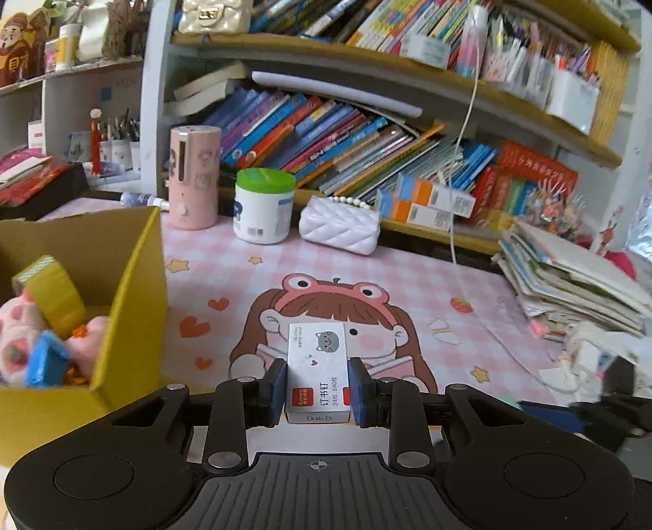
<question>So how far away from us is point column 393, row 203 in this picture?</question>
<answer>Looks like 57.0 cm.</answer>
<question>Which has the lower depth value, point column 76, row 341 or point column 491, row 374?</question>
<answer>Point column 76, row 341 is closer to the camera.</answer>
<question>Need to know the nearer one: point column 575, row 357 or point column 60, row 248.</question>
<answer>Point column 60, row 248 is in front.</answer>
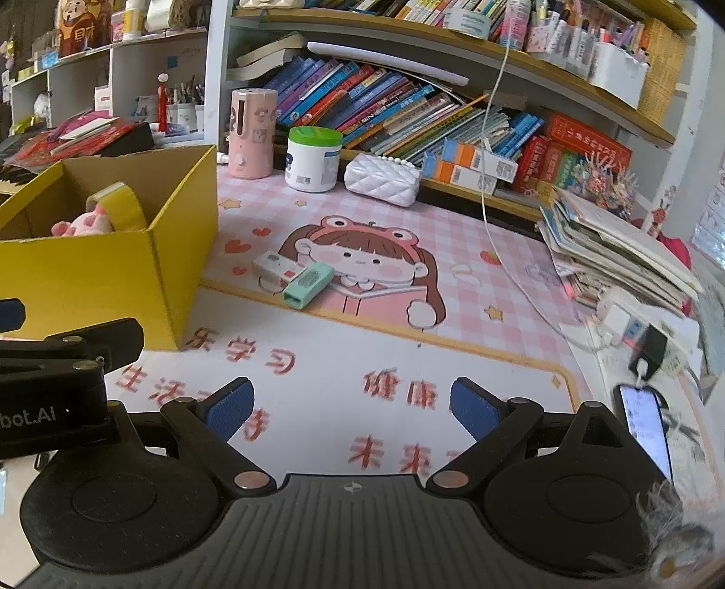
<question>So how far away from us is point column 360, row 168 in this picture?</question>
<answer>Looks like 53.9 cm.</answer>
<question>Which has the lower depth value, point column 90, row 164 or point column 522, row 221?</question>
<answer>Point column 90, row 164 is closer to the camera.</answer>
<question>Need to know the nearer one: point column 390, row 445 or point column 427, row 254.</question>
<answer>Point column 390, row 445 is in front.</answer>
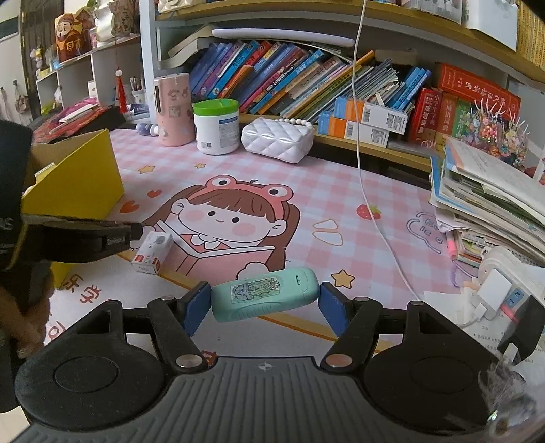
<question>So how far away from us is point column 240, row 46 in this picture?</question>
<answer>Looks like 49.5 cm.</answer>
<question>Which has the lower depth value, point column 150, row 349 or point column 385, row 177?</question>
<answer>Point column 150, row 349 is closer to the camera.</answer>
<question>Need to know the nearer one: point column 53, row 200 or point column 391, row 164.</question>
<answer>Point column 53, row 200 is in front.</answer>
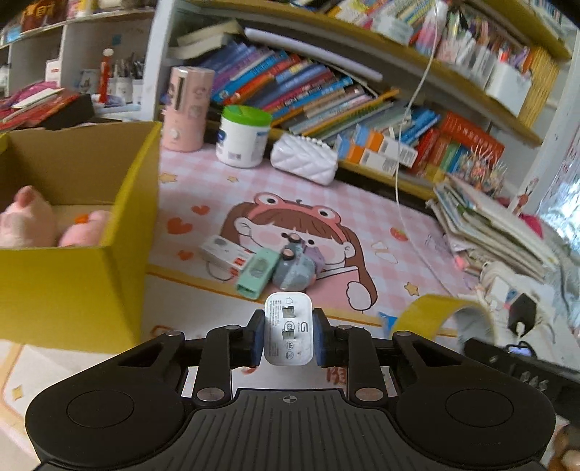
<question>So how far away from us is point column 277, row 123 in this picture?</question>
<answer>Looks like 59.0 cm.</answer>
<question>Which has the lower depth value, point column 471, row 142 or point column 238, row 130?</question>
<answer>Point column 238, row 130 is closer to the camera.</answer>
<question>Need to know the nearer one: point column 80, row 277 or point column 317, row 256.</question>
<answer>Point column 80, row 277 is in front.</answer>
